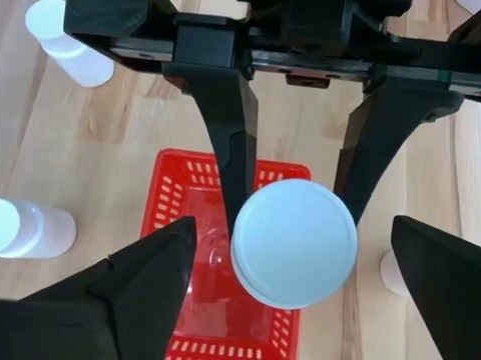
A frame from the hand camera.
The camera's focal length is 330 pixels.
If a tracker's offset is estimated x minus true x (rightward positive), and it put the estimate on the cap seen at (295, 239) when the truth was the bottle seen at (11, 229), is the offset positive or negative? -> positive
To touch the cap seen at (295, 239) and then the bottle seen at (11, 229), should the gripper travel to the right or left? -> left
If the camera focused exactly on the cap seen at (295, 239), would the bottle seen at (11, 229) be blurred because it lies in front of the focus or behind the focus? -> behind the focus
